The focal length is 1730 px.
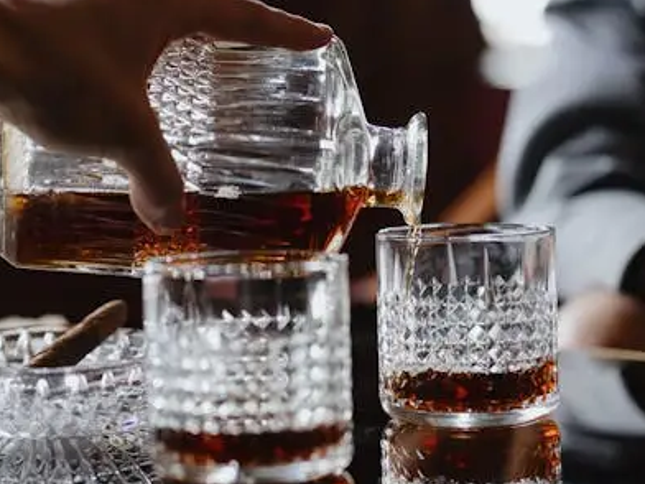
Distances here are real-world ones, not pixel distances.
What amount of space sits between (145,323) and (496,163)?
5.62 ft

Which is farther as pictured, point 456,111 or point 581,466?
point 456,111

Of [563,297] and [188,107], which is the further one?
[563,297]

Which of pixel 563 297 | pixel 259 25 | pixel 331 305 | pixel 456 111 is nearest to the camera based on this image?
pixel 331 305

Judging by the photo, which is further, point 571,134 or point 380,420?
point 571,134

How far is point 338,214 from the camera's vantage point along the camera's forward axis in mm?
1065

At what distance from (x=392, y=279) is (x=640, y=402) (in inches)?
10.1

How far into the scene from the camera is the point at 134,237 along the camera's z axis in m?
1.06

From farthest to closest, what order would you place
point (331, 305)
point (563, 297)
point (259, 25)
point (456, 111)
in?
point (456, 111) > point (563, 297) > point (259, 25) > point (331, 305)

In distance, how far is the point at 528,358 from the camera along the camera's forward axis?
1.03m

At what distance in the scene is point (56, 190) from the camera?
1.07 m

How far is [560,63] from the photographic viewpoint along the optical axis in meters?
2.14

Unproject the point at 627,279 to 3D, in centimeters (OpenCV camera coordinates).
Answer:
(35, 4, 202)

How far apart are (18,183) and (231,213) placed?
140 millimetres

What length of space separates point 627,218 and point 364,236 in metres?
0.82

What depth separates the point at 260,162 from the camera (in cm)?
105

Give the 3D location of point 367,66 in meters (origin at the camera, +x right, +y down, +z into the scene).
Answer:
(0.07, -0.28, 2.74)

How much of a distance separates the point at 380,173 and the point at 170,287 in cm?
26

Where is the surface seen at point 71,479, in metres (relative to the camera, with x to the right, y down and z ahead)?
(-0.14, 0.13, 0.94)

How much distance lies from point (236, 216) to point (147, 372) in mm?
161

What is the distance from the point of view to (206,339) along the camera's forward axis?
2.73ft

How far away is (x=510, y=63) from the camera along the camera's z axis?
2511 mm

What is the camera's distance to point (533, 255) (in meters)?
1.02
